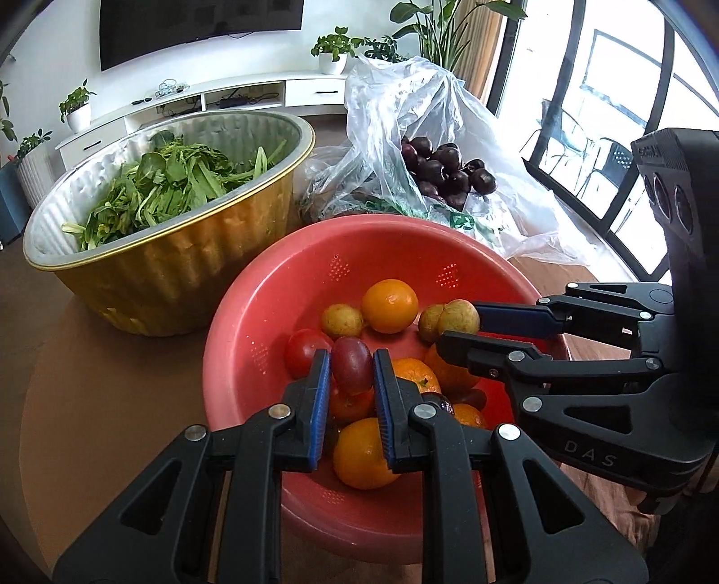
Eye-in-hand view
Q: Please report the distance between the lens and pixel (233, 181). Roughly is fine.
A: 21 centimeters.
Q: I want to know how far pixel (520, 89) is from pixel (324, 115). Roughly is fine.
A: 171 centimeters.
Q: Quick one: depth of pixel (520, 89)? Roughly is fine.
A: 157 centimeters.
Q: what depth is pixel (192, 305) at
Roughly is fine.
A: 15 centimeters.
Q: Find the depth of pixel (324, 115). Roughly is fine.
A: 184 centimeters.
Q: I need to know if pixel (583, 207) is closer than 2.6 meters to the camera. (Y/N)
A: Y.
